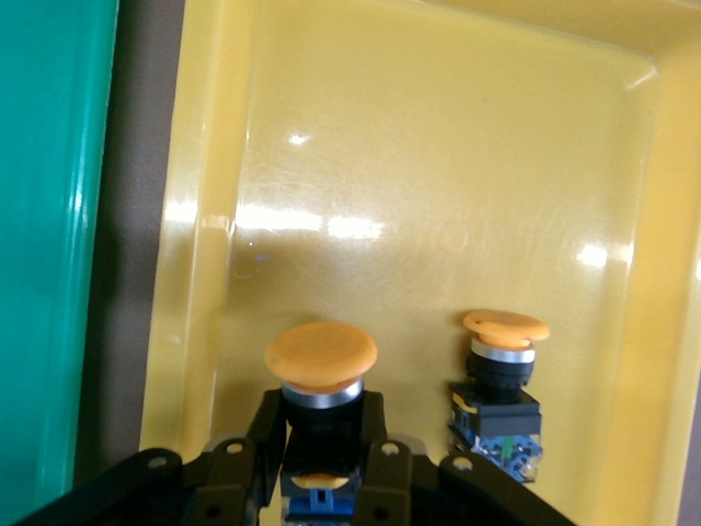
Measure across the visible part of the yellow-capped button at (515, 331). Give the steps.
Actual span ≈ 3.8 cm
Opposite edges: (463, 322), (546, 337)
Span in the image = sqrt((546 - 463)^2 + (337 - 322)^2) = 84 px
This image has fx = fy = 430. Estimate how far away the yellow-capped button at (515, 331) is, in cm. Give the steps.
Distance from the camera = focal length * actual span / span in the image = 430 * 3.8 / 84 = 19.5 cm
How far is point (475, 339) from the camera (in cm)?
20.5
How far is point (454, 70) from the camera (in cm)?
20.9
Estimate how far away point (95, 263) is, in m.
0.181
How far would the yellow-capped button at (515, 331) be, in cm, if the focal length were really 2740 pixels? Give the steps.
Distance from the camera = focal length * actual span / span in the image = 2740 * 3.8 / 84 = 124.0 cm
